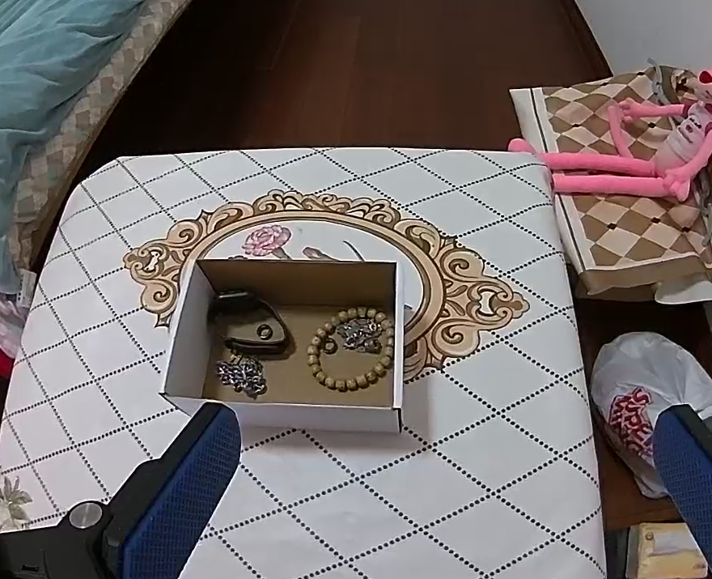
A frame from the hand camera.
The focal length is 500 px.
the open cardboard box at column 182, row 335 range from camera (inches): 15.3
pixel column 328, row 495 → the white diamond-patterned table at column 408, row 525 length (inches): 2.7
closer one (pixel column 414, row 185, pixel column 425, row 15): pixel column 414, row 185
